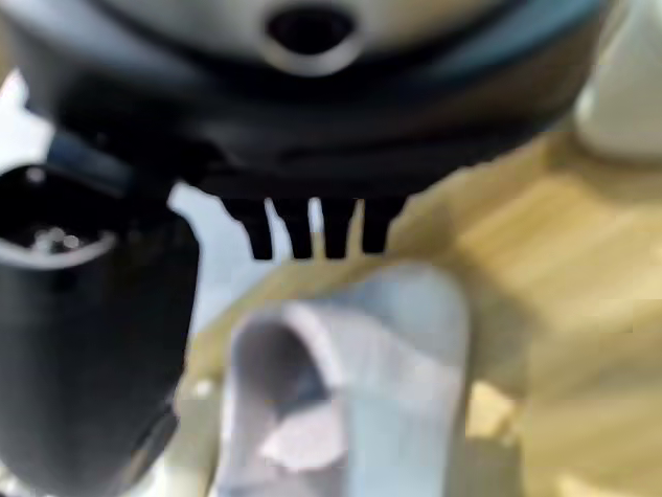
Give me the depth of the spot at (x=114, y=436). Around 0.073 metres.
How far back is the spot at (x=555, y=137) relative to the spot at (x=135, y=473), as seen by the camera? 0.119 metres behind.
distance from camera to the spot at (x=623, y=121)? It's roughly 0.144 metres from the lens.
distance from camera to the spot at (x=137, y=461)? Maybe 0.082 metres.
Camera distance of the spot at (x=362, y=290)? I'd say 0.123 metres.
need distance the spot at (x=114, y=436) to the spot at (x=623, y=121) Looks like 0.222 metres.
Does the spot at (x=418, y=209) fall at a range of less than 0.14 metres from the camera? no
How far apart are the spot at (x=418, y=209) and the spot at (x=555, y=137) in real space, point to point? Just about 0.094 metres.
